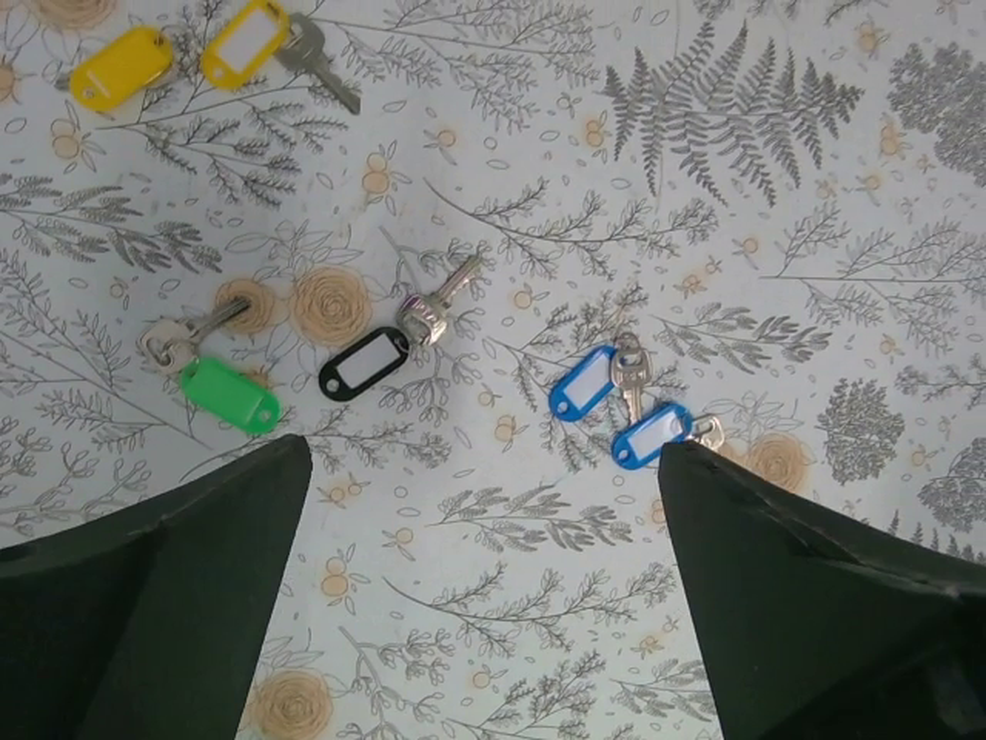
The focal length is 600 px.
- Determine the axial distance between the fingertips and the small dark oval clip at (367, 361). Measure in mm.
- 115mm
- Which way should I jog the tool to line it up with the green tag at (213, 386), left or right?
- left
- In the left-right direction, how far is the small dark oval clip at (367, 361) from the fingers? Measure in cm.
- 6.0cm left
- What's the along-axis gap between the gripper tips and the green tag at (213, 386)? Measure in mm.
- 96mm
